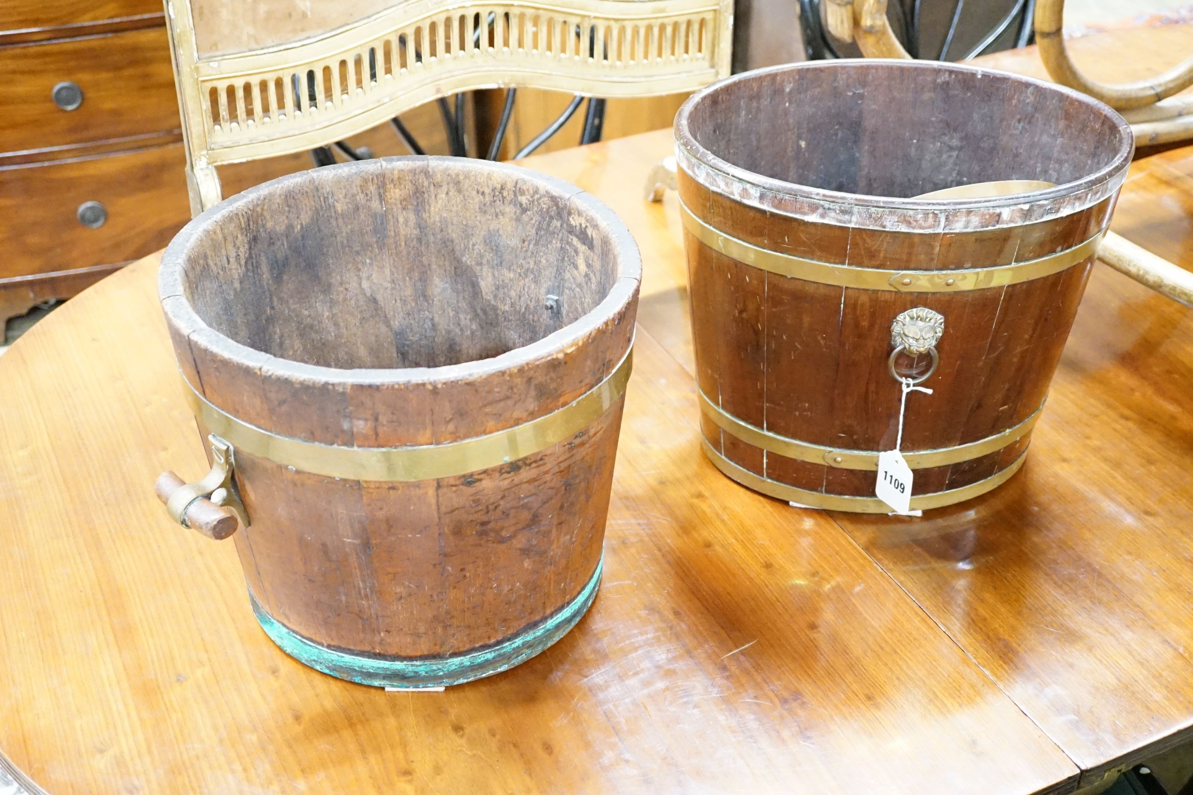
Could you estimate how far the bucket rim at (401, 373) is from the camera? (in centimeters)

122.4 centimeters.

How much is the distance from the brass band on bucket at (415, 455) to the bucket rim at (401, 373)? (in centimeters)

6.7 centimeters.

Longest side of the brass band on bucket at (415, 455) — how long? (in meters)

0.304 meters.

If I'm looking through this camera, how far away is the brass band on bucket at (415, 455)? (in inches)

49.4 inches.

